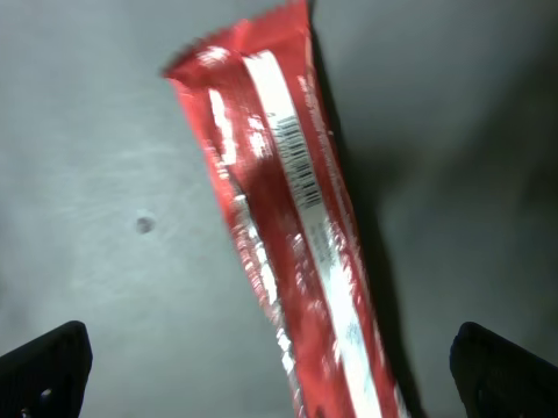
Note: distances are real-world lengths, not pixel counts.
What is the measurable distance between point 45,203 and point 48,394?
0.315 feet

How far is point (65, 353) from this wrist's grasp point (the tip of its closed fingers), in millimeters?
46

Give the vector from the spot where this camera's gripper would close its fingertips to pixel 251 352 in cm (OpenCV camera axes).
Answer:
(-0.8, 2.7, 6.4)

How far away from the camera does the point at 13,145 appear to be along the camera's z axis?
0.147 m

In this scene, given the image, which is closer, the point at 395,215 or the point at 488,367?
the point at 488,367

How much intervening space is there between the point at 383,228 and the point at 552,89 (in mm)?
71

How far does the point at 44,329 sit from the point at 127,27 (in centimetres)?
13.5

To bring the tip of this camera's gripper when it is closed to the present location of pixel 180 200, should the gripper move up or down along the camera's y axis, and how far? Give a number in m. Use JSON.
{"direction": "up", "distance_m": 0.037}

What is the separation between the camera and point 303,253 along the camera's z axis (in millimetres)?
130

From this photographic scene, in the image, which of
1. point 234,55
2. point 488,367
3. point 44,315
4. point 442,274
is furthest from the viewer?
point 44,315

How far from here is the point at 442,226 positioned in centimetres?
13.9

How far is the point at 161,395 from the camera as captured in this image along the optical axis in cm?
16.9

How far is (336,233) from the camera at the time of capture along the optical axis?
0.424 ft

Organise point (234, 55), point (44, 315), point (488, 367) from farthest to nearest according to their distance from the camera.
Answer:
1. point (44, 315)
2. point (234, 55)
3. point (488, 367)

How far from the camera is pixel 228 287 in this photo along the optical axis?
0.153 m

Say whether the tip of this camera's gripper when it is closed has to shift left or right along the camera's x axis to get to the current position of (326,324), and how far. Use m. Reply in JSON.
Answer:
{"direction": "right", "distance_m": 0.020}

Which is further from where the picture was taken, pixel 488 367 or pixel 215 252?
pixel 215 252

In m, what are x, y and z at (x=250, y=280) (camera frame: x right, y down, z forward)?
(-0.011, 0.029, 0.151)

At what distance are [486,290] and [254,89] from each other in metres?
0.113

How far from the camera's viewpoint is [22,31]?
0.136 metres

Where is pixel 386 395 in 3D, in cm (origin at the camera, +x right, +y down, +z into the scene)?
(4.1, 7.2, 14.5)

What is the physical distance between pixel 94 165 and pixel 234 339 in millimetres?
91

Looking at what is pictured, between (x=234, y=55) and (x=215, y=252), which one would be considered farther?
(x=215, y=252)

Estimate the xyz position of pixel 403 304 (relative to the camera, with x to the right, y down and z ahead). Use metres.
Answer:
(0.048, 0.037, 0.147)

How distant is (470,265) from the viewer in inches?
5.56

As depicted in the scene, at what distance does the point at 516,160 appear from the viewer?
0.429 ft

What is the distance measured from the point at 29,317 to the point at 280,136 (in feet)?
0.467
